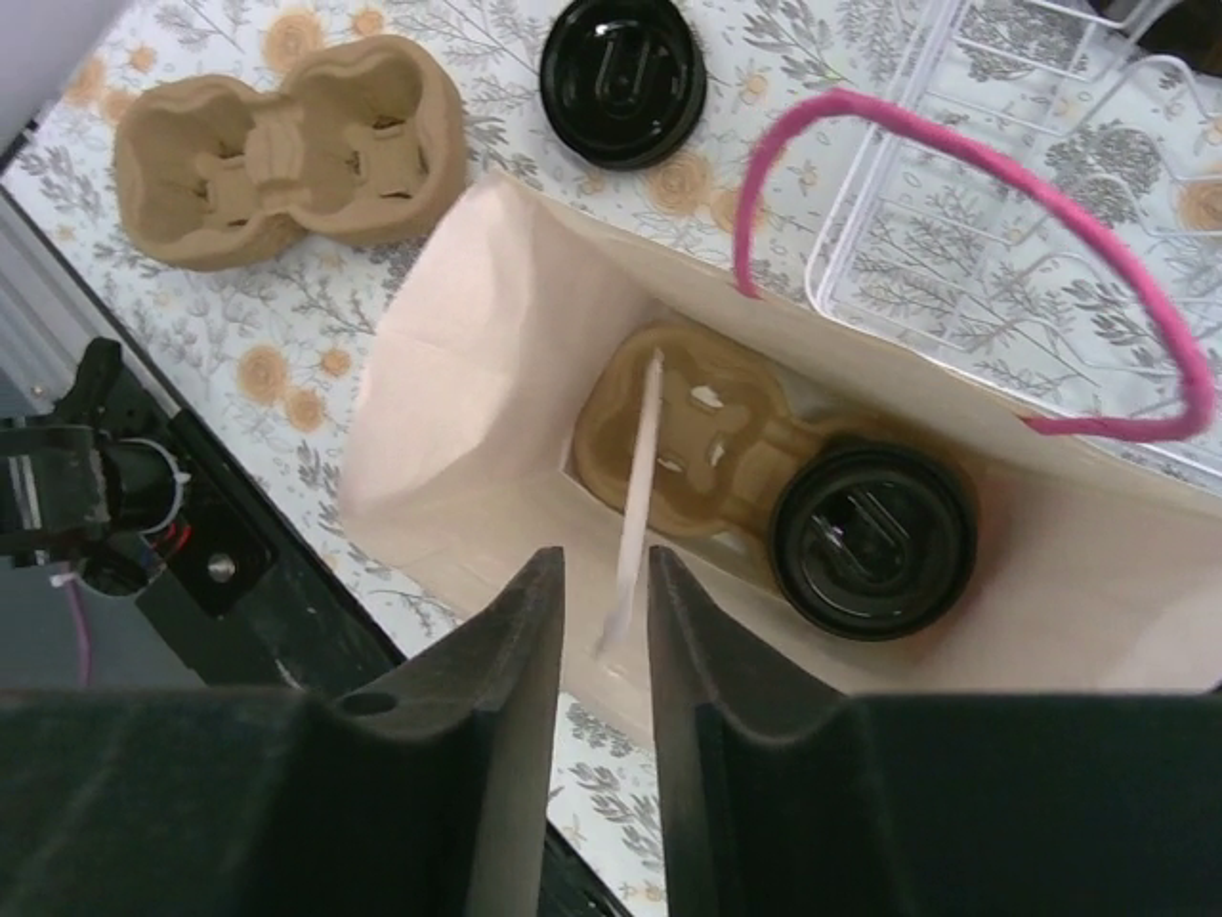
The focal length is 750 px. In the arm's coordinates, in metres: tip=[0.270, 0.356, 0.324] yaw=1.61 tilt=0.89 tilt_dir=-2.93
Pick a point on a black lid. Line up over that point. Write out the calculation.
Black lid: at (621, 71)
Going straight down, the gripper lands at: (712, 502)
Error right in the image ~ -0.050 m
Error up in the image ~ 0.239 m
Image right, in the arm's axes = (cos(yaw), sin(yaw)) = (cos(1.61), sin(1.61)) = (-0.039, 0.999)
Image up, in the arm's axes = (-sin(yaw), cos(yaw)) = (-0.999, -0.039)
Move = error right * image right + error up * image up = -0.050 * (-0.039, 0.999) + 0.239 * (-0.999, -0.039) = (-0.237, -0.059) m
New position = tip + move = (0.270, 0.356) + (-0.237, -0.059) = (0.033, 0.297) m
Distance to move = sqrt((-0.237)**2 + (-0.059)**2) = 0.244 m
Lined up before moving (within 0.02 m)? 0.244 >= 0.02, so no
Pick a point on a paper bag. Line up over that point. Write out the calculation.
Paper bag: at (1104, 577)
Going straight down, the gripper lands at: (712, 502)
Error right in the image ~ 0.132 m
Error up in the image ~ -0.014 m
Image right, in the arm's axes = (cos(yaw), sin(yaw)) = (cos(1.61), sin(1.61)) = (-0.039, 0.999)
Image up, in the arm's axes = (-sin(yaw), cos(yaw)) = (-0.999, -0.039)
Move = error right * image right + error up * image up = 0.132 * (-0.039, 0.999) + (-0.014) * (-0.999, -0.039) = (0.009, 0.132) m
New position = tip + move = (0.270, 0.356) + (0.009, 0.132) = (0.279, 0.488) m
Distance to move = sqrt(0.009**2 + 0.132**2) = 0.132 m
Lined up before moving (within 0.02 m)? 0.132 >= 0.02, so no
